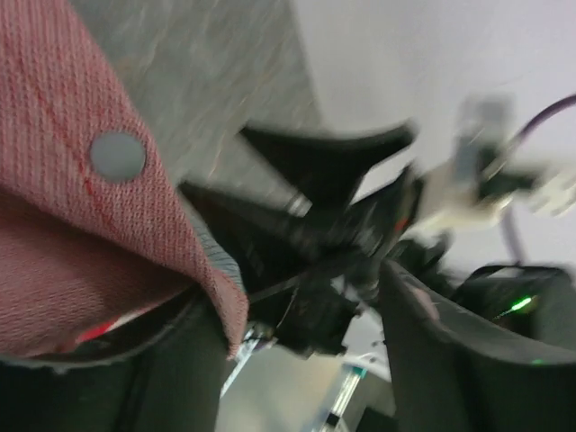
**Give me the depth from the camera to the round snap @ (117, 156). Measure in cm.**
10.0 cm

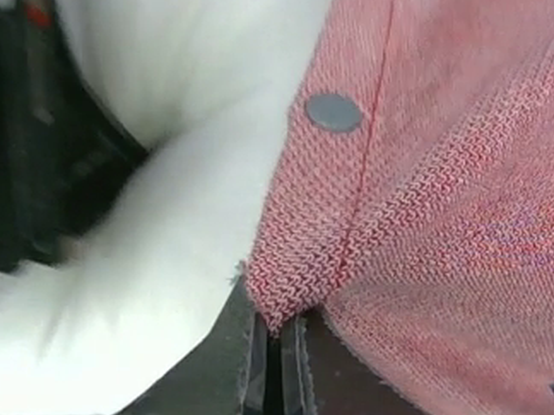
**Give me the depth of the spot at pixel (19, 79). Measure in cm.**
21.3 cm

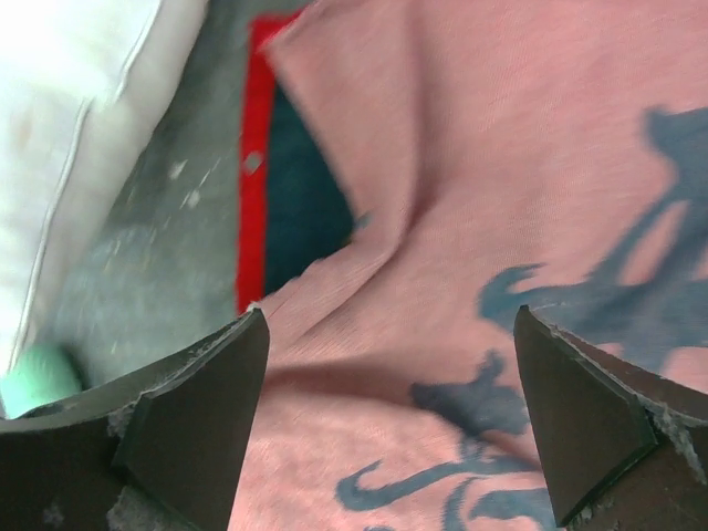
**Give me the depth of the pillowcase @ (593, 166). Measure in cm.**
28.3 cm

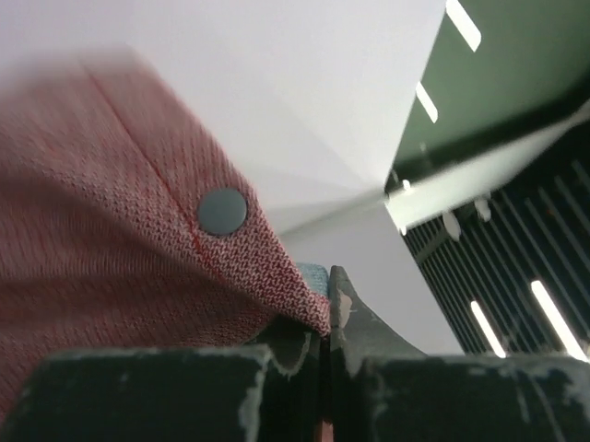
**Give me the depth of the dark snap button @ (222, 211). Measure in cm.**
10.4 cm

